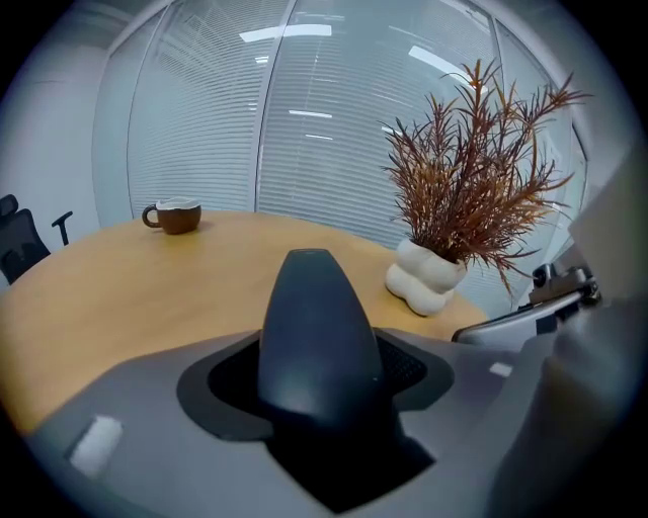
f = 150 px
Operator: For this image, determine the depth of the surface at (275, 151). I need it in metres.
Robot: 0.516 metres from the camera.
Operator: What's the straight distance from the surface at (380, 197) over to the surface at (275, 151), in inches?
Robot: About 17.9 inches, straight-line.
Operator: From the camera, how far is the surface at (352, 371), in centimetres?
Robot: That's 6.7 centimetres.
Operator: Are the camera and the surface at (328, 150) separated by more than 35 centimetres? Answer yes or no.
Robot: Yes
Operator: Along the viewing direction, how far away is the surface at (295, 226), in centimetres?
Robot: The surface at (295, 226) sits about 42.4 centimetres away.
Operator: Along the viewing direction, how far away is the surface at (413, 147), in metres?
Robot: Its depth is about 0.114 metres.
